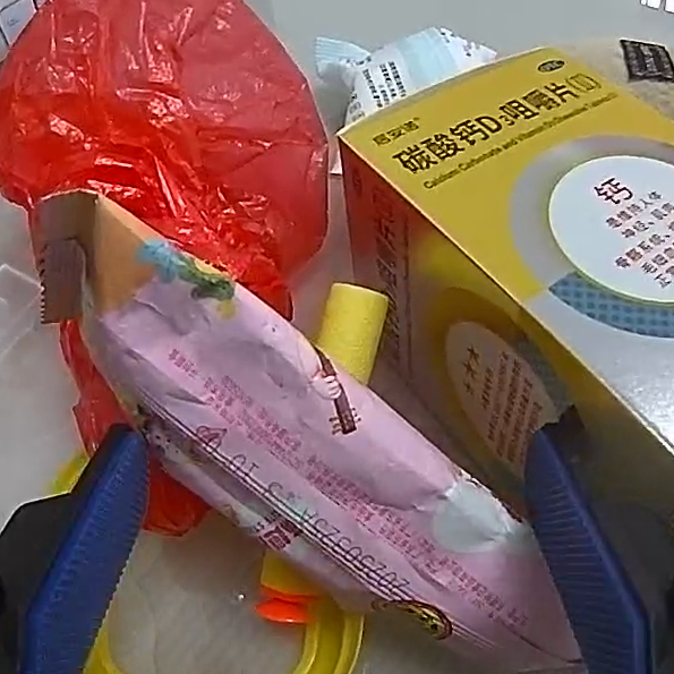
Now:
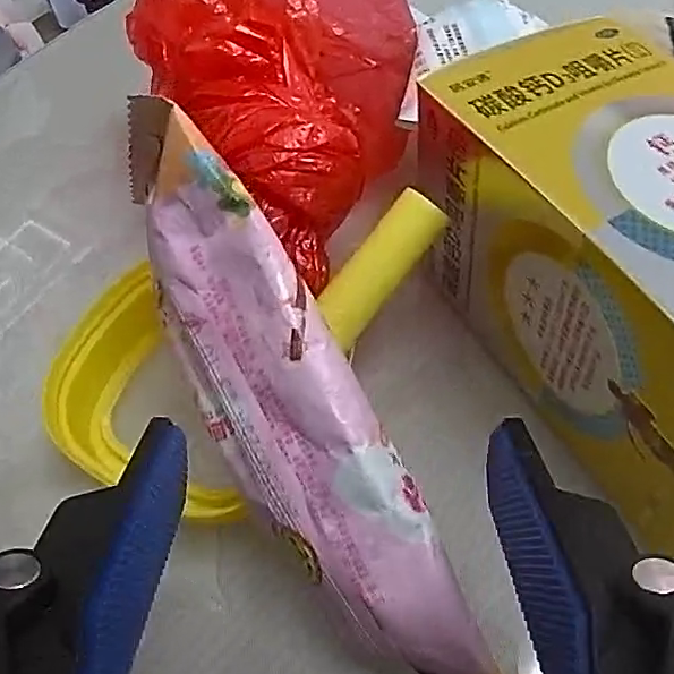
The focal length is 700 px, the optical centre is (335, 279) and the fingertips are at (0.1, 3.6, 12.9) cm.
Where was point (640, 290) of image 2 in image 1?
[584, 367]
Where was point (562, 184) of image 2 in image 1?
[496, 247]
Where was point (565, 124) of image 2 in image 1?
[501, 175]
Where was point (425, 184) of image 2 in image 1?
[356, 248]
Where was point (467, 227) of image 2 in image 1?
[401, 292]
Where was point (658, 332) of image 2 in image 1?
[607, 414]
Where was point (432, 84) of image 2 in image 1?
[354, 138]
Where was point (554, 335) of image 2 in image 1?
[499, 408]
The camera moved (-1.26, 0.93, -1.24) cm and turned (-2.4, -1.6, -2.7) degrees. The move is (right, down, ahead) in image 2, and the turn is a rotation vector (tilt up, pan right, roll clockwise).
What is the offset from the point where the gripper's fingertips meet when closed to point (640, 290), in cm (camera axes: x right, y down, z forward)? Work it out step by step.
In image 1: (584, 367)
Lens distortion: significant, but it mostly cancels in the depth
Corrected for the turn = (584, 367) rotated by (2.4, 1.6, 2.7) degrees = (601, 350)
Parallax in y = 350 - 290 = 60 px
Pixels from centre = 350 - 279 = 71 px
Depth = (focal length · move down - pixels from centre · move ahead) / parallax = (700 · 0.93 - 71 · (-1.24)) / 60 = (651 - (-88.04)) / 60 = 739.04 / 60 = 12.3 cm
Right of the camera ≈ 5.8 cm
Down from the camera ≈ 0.2 cm
Offset = (right, down, depth) - fingertips = (5.8, 0.2, 12.3) - (0.1, 3.6, 12.9) = (5.7, -3.4, -0.6) cm
Between the fingers? no
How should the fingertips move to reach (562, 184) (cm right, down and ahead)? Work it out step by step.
In image 1: (496, 247)
Lens distortion: too large to triangulate
Estimated depth ≈ 13.0 cm
Right of the camera ≈ 4.4 cm
Down from the camera ≈ -1.9 cm
Offset = (right, down, depth) - fingertips = (4.4, -1.9, 13.0) - (0.1, 3.6, 12.9) = (4.3, -5.5, 0.1) cm
Between the fingers? no
